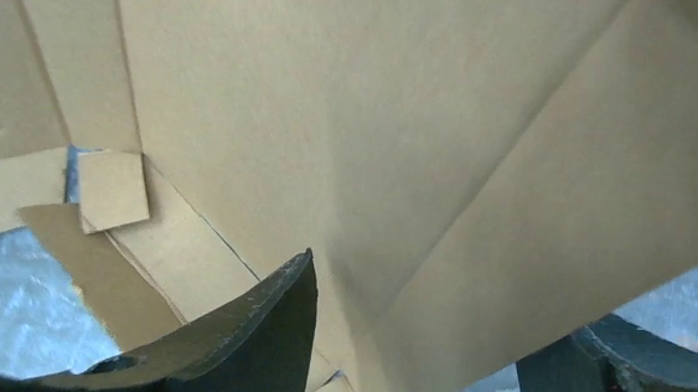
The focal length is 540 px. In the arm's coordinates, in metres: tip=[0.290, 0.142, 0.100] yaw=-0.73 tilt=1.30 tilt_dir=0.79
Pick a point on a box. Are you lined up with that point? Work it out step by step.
Box: pixel (370, 89)
Going straight down, the gripper lands at: (410, 264)
Gap right in the picture ≈ -0.016 m
Gap up in the picture ≈ 0.021 m
Picture right, in the arm's axes = (cos(yaw), sin(yaw)) = (cos(-0.73), sin(-0.73)) = (0.745, -0.667)
Picture up, in the arm's axes = (-sin(yaw), cos(yaw)) = (0.667, 0.745)
Move = gap right × picture right + gap up × picture up = -0.016 × (0.745, -0.667) + 0.021 × (0.667, 0.745) = (0.002, 0.026) m
Target = tip + move = (0.290, 0.142) + (0.002, 0.026) = (0.292, 0.168) m
Distance to move = √(0.002² + 0.026²) = 0.026 m
Lined up (within 0.02 m)? 0.026 ≥ 0.02, so no
